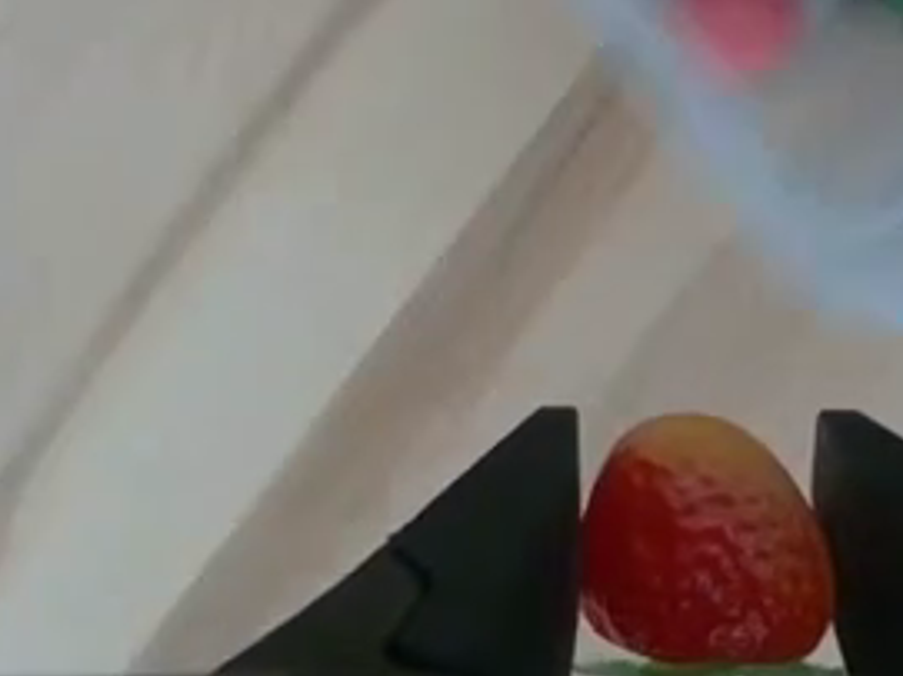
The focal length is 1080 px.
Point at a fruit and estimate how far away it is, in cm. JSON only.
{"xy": [704, 537], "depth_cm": 9.6}
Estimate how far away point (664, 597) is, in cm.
9.6
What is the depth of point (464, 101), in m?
0.22
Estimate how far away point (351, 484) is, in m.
0.24
